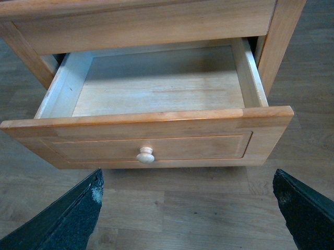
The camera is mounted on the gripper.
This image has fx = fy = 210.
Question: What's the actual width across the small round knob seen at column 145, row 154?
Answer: 2.2 cm

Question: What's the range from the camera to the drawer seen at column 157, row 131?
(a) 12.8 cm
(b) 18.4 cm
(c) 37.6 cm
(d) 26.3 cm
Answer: d

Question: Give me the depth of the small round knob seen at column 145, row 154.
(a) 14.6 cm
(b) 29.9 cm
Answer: b

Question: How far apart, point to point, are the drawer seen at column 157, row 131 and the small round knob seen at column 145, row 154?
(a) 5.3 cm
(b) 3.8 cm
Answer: a

